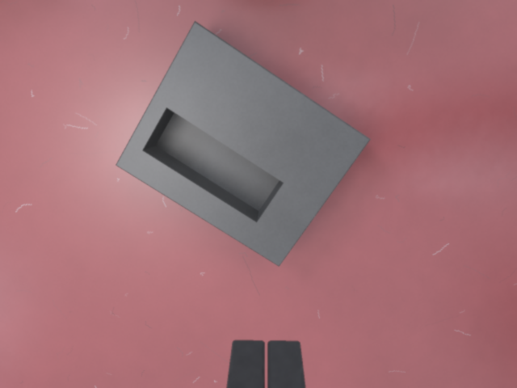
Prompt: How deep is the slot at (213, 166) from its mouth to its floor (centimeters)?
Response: ~1.6 cm

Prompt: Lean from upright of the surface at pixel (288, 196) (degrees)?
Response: ~90 degrees

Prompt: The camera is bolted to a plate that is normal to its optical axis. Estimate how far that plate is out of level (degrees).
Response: ~14 degrees

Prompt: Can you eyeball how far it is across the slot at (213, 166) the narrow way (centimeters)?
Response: ~1.9 cm

